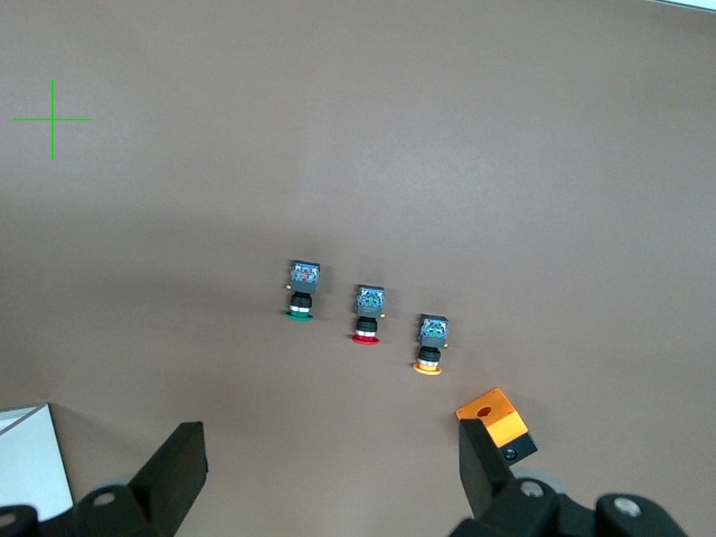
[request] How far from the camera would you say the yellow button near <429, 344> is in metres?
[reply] The depth is 0.585m.
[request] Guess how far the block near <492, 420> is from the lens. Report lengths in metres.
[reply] Estimated at 0.557m.
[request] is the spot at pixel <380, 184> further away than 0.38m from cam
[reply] yes
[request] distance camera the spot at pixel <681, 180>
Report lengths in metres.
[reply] Depth: 0.575m.
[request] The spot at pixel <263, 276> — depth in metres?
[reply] Somewhere near 0.594m.
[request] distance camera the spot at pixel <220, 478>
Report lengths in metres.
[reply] Roughly 0.643m.
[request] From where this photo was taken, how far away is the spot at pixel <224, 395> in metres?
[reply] Close to 0.622m.
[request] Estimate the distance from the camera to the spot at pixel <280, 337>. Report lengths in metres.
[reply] Estimated at 0.608m.
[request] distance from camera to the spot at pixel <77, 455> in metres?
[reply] Its depth is about 0.636m.
